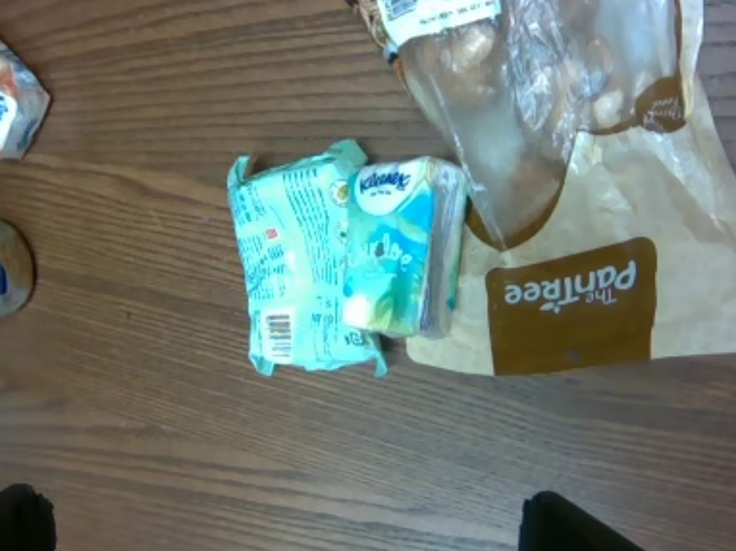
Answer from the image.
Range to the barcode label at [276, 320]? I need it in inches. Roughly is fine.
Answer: About 13 inches.
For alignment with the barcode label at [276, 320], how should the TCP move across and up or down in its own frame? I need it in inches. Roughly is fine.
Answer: 1 inch to the left, 3 inches down.
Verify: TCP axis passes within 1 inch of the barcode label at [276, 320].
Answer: Nope.
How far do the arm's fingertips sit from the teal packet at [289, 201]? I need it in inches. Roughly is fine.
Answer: 9 inches.
